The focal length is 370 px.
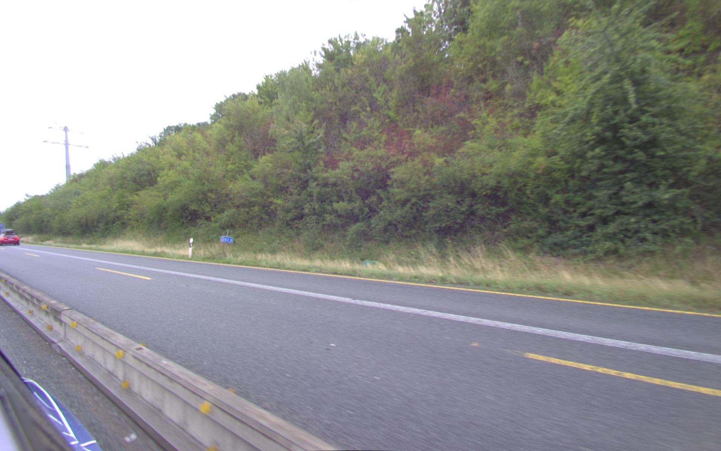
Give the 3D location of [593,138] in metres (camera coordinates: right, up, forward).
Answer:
(6.42, 2.23, 10.08)

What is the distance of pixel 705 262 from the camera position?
344 inches

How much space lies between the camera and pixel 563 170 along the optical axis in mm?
11532

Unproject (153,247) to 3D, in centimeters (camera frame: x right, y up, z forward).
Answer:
(-1438, -163, 2672)

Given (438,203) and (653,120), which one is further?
(438,203)

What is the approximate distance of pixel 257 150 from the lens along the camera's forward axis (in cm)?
2696

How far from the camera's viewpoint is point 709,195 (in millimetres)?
9430

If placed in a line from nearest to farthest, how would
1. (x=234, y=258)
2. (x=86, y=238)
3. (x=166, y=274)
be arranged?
(x=166, y=274)
(x=234, y=258)
(x=86, y=238)

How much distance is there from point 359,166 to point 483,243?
6.83 m

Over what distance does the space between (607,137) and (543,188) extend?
199 centimetres

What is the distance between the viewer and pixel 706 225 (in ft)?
31.4

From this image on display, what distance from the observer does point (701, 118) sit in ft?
29.5

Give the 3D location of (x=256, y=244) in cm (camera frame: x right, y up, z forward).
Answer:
(-536, -105, 2042)

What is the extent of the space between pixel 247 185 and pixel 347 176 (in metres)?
7.08

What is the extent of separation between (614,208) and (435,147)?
282 inches

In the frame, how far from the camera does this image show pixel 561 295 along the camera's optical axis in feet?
26.0

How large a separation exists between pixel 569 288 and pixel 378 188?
942 cm

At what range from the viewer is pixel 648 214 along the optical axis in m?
9.49

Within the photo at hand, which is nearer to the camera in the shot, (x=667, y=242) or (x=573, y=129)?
(x=667, y=242)

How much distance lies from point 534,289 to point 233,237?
691 inches

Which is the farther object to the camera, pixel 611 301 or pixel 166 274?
pixel 166 274

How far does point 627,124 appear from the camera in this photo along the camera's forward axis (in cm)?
955

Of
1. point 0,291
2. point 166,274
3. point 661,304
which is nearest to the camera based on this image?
point 661,304
